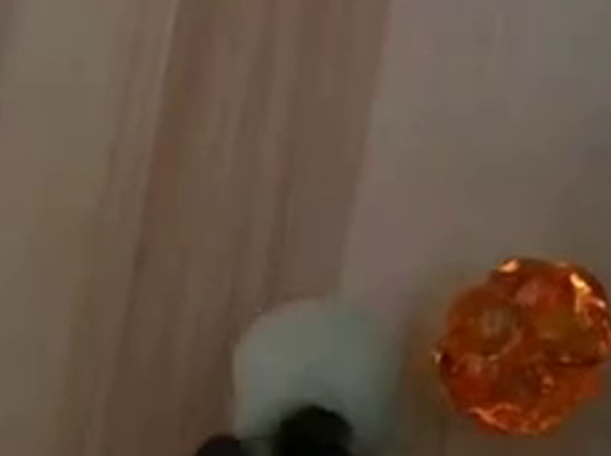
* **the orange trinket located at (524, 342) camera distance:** 0.11m.
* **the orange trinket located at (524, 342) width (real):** 0.02m.
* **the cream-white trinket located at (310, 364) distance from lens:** 0.11m.
